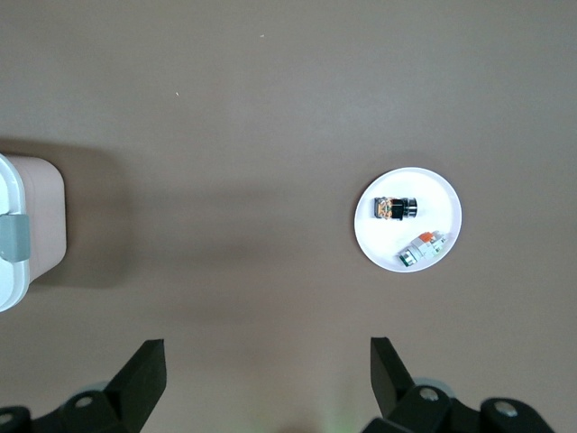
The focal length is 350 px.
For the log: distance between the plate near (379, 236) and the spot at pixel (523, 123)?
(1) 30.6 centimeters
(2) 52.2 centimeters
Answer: 1
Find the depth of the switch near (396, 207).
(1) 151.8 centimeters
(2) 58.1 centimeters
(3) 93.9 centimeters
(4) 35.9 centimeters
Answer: 2
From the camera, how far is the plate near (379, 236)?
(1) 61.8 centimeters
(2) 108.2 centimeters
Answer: 1
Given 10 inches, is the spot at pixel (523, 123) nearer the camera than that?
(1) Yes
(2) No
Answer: 2
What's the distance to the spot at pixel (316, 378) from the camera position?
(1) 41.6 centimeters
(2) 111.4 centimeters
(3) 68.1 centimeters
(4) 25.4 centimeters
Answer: 3
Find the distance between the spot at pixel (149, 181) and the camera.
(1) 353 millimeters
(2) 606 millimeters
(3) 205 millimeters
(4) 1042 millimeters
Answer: 2
